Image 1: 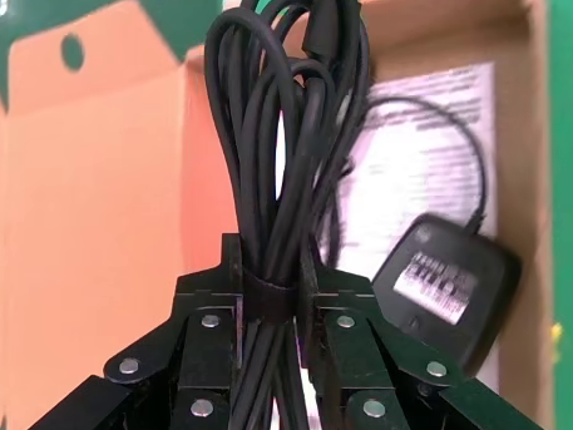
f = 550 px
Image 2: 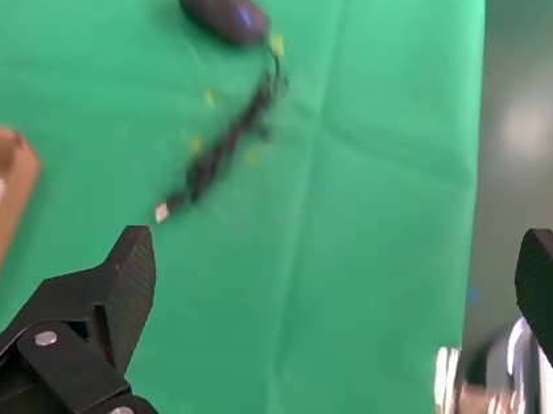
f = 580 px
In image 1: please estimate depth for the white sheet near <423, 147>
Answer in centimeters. 26.9 centimetres
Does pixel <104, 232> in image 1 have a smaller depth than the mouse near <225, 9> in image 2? Yes
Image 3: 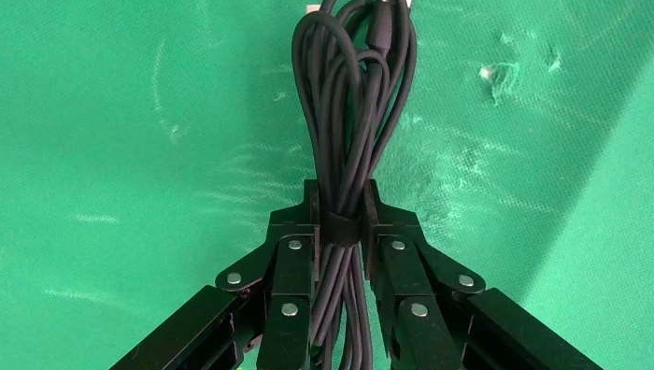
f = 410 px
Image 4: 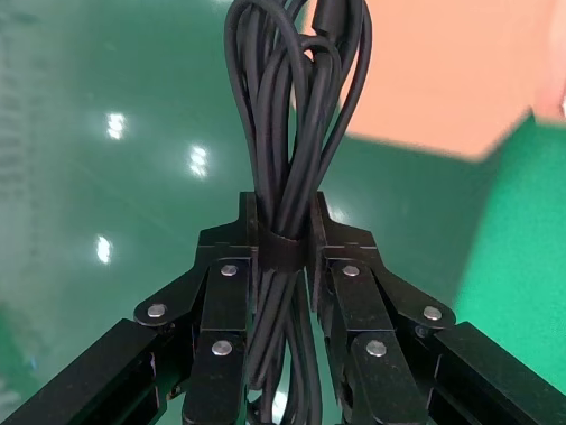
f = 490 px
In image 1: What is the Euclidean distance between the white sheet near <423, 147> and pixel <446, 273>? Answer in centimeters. 6.4 centimetres
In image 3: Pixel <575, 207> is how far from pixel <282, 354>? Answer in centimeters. 15.8 centimetres
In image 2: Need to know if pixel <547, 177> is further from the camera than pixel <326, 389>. Yes
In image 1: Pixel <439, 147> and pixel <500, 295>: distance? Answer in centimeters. 7.5 centimetres
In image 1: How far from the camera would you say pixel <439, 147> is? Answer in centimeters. 26.5 centimetres
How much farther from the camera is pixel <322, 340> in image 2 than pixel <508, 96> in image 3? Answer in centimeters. 29.1 centimetres
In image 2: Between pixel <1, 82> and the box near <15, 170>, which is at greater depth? Pixel <1, 82>
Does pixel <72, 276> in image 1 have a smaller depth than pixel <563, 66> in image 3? No
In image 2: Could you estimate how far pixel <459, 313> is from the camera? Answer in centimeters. 47.5 centimetres
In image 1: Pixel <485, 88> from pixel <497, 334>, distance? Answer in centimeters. 10.9 centimetres
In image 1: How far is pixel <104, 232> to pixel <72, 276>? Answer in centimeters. 5.3 centimetres
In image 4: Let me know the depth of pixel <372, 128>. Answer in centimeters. 50.1 centimetres
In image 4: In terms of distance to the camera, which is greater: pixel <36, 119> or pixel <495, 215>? Pixel <36, 119>
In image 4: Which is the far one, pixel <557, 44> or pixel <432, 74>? Pixel <432, 74>
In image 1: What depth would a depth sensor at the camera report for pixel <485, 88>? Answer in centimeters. 25.4 centimetres
